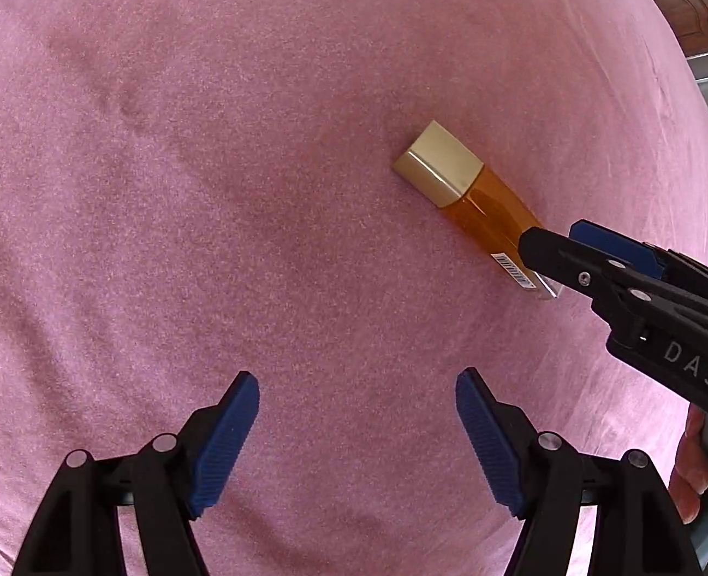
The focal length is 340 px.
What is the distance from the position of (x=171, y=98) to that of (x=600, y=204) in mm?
286

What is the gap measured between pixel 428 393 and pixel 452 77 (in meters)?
0.172

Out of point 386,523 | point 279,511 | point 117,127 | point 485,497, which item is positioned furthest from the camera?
point 485,497

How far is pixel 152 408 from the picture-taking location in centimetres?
11.8

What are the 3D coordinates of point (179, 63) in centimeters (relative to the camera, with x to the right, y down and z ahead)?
(-7.9, -10.2, 11.2)

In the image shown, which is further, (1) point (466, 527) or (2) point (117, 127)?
(1) point (466, 527)

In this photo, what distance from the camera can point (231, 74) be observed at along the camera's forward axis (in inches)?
4.76

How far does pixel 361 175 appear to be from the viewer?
0.474 ft

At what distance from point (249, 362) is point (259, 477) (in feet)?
0.188

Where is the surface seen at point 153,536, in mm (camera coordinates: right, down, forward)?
(-39, 48, 43)

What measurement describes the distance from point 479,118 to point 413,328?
0.122 metres

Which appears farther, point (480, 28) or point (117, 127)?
point (480, 28)

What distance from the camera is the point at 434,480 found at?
0.548 ft

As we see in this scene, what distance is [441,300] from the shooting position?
16.1cm

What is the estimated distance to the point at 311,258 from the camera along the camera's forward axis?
140 mm

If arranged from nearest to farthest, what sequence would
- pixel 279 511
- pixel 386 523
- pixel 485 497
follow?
pixel 279 511
pixel 386 523
pixel 485 497

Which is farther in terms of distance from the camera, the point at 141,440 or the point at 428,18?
the point at 428,18

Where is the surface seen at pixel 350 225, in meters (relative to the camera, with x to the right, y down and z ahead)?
(-0.002, -0.027, 0.144)

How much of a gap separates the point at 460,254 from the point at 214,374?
0.423ft

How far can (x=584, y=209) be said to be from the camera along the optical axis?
0.196 m

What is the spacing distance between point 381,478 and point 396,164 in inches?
6.16

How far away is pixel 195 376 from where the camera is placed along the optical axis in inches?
4.92

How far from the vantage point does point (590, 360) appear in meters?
0.209
